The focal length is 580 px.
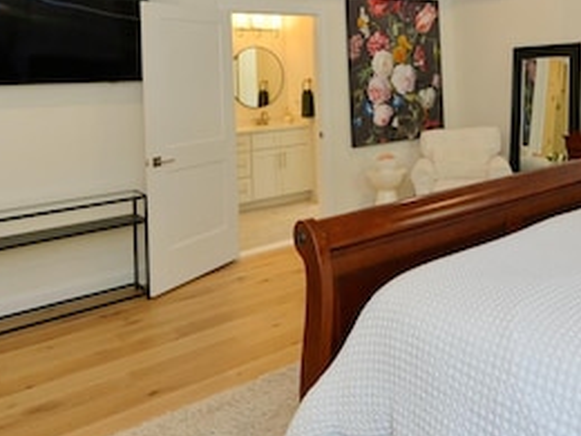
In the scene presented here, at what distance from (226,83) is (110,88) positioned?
2.61ft

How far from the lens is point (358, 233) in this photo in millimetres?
1714

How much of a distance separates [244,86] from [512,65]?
313 cm

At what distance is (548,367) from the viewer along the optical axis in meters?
1.19

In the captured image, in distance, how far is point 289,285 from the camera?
13.6ft

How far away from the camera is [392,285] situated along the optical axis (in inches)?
63.7

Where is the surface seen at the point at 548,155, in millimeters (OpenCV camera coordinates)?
(2170, -515, 4563)

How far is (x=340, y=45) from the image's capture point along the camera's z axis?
15.8 feet

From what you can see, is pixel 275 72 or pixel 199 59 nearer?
pixel 199 59

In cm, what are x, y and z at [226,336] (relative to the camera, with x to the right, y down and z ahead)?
(-31, 61, 345)

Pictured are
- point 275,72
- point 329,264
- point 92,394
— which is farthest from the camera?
point 275,72

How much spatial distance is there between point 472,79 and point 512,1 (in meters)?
0.86

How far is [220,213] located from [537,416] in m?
3.52

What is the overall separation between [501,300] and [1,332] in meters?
3.21

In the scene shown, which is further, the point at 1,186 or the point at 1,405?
the point at 1,186

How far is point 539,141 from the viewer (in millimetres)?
4624

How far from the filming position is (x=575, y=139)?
4.01m

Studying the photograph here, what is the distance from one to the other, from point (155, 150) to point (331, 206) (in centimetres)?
167

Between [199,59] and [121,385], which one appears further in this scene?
[199,59]

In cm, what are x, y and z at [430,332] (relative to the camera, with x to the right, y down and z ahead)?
(34, 27, 143)

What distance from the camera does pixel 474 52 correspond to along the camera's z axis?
5169 mm

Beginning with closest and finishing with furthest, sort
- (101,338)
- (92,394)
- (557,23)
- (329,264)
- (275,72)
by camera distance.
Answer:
(329,264) < (92,394) < (101,338) < (557,23) < (275,72)

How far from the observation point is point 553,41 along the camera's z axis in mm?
4391
